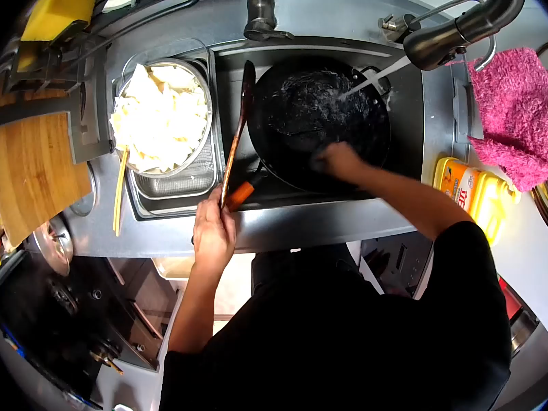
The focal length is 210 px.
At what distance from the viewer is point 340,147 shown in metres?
0.435

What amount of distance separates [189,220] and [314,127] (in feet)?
1.325

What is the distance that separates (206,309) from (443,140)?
2.106ft

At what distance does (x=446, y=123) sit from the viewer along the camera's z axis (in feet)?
1.191

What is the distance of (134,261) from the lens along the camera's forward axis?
38.05 inches

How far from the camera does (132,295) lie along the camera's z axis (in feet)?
2.975

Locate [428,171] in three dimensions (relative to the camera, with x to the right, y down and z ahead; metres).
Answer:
(0.374, -0.085, 0.409)

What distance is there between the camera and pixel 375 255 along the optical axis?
1354 mm

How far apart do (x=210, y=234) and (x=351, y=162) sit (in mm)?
301

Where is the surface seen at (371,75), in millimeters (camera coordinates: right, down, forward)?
(290, -398, 500)

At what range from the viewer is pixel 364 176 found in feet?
1.255

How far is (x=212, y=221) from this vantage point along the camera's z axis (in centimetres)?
34.0

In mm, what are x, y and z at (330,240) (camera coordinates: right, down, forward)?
(174, 107, 629)

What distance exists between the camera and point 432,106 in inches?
13.75

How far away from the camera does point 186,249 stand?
47.4 centimetres
